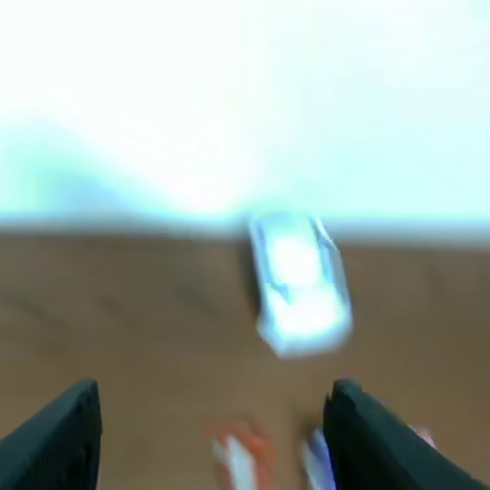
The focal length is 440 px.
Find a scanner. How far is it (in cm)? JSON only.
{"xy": [298, 278], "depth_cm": 48.6}
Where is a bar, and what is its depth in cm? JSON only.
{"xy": [240, 456], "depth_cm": 43.4}
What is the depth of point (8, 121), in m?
0.41
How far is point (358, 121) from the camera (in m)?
0.47
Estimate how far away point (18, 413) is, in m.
0.42
